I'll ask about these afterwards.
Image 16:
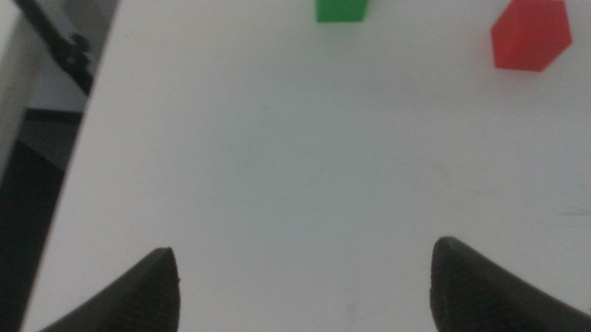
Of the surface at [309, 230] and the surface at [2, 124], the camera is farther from the surface at [2, 124].
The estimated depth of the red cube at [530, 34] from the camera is 0.387 metres.
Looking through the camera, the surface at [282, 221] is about 0.371 metres away.
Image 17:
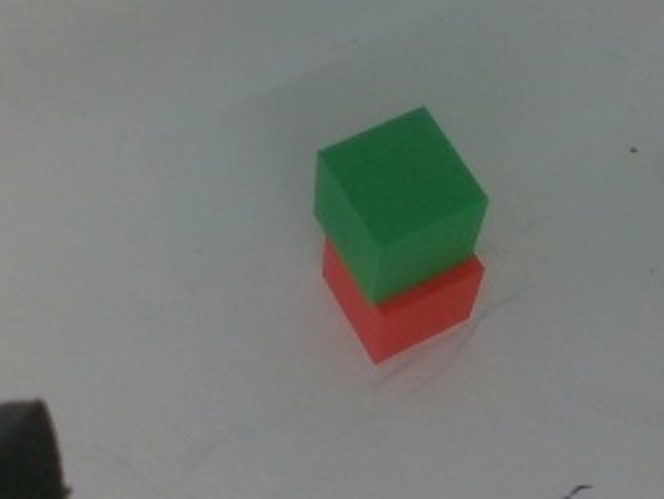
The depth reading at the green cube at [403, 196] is 0.446 metres.
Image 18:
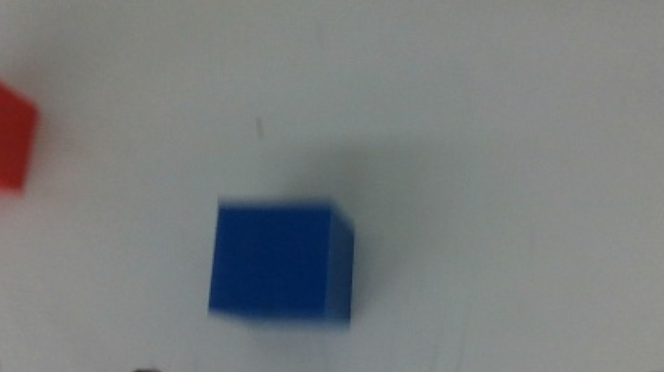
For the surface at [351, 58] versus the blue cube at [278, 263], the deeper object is the surface at [351, 58].
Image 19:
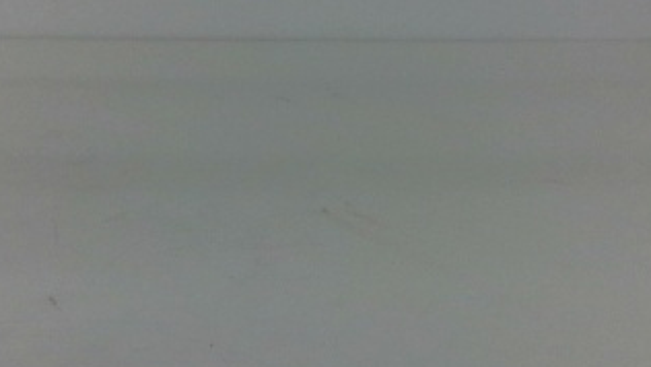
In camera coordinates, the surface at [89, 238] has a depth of 0.425 metres.
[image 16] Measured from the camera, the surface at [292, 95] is 0.414 metres away.
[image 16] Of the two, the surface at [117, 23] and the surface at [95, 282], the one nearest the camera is the surface at [95, 282].
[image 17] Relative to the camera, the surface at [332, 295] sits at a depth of 0.549 metres.
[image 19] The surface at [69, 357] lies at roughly 0.355 metres from the camera.
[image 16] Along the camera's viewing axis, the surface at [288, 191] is 0.380 metres out.
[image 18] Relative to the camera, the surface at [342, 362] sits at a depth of 0.341 metres.
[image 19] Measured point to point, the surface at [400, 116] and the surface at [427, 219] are 0.110 metres apart.
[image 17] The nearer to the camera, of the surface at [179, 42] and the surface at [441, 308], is the surface at [441, 308].
